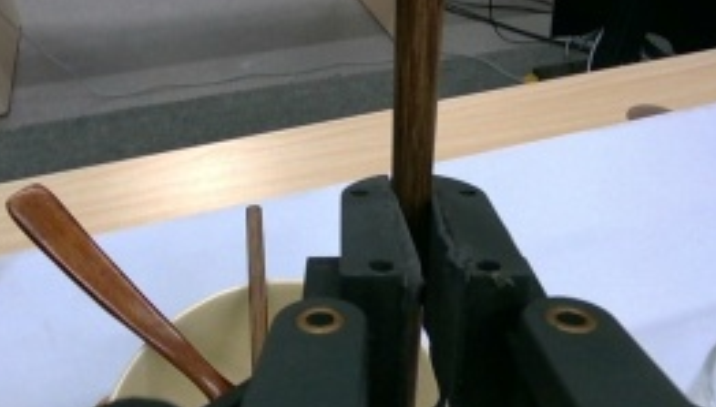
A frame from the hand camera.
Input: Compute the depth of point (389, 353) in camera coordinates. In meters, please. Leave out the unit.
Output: 0.082
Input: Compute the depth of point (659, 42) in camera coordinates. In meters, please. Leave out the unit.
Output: 1.630
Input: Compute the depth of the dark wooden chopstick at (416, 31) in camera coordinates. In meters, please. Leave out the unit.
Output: 0.090
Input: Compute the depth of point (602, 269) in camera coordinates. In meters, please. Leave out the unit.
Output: 0.349
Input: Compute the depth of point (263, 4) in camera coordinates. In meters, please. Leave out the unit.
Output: 2.116
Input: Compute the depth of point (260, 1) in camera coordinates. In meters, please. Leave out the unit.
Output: 2.140
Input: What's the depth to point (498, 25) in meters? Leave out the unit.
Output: 2.049
